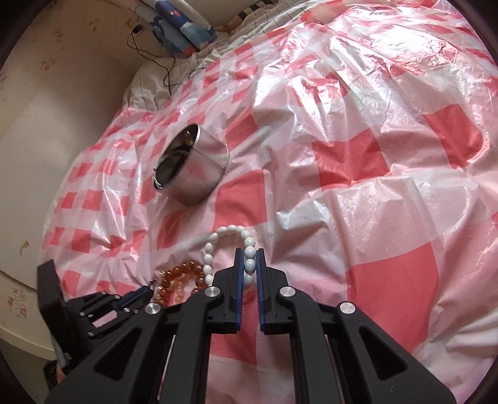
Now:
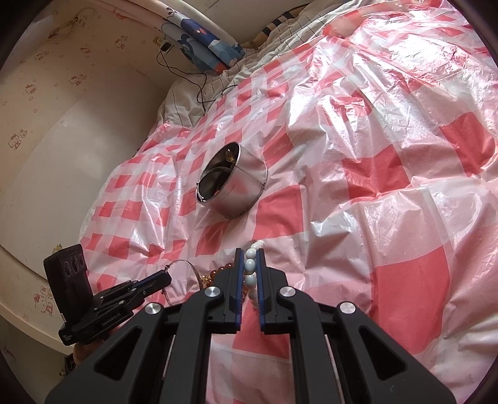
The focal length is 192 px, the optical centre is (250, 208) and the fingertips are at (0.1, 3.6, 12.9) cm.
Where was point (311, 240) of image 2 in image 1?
[277, 232]
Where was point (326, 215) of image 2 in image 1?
[294, 205]
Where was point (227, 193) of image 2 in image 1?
[184, 179]
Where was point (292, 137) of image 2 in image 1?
[257, 118]
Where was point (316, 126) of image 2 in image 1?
[284, 106]
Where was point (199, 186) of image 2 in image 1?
[157, 172]
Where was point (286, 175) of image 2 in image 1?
[248, 159]
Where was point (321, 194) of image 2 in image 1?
[289, 181]
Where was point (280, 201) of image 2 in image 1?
[241, 188]
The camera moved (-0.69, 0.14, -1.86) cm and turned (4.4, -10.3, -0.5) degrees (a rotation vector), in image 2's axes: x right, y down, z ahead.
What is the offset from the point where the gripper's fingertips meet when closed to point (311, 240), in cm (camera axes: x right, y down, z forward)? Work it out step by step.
Same point in image 1: (277, 232)
Lens distortion: small
Without the rotation = (277, 232) rotated by (-4.4, 10.3, 0.5) degrees = (314, 249)
Disparity in y = 249 - 240 = 9 px, too small to triangulate
Estimated depth ≈ 13.5 cm
Right of the camera ≈ 4.5 cm
Down from the camera ≈ 2.3 cm
From the fingertips = (right, down, depth) - fingertips = (4.5, 2.3, 13.5) - (0.1, 3.6, 12.9) = (4.4, -1.3, 0.6) cm
Would closing now pinch that exact spot? maybe
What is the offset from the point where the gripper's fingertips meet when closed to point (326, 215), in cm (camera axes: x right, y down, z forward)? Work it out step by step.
Same point in image 1: (294, 205)
Lens distortion: small
Without the rotation = (294, 205) rotated by (-4.4, 10.3, 0.5) degrees = (332, 221)
Disparity in x = 332 - 326 = 6 px, too small to triangulate
Estimated depth ≈ 13.7 cm
Right of the camera ≈ 5.8 cm
Down from the camera ≈ 0.6 cm
From the fingertips = (right, down, depth) - fingertips = (5.8, 0.6, 13.7) - (0.1, 3.6, 12.9) = (5.7, -3.0, 0.8) cm
Would closing now pinch that exact spot? no
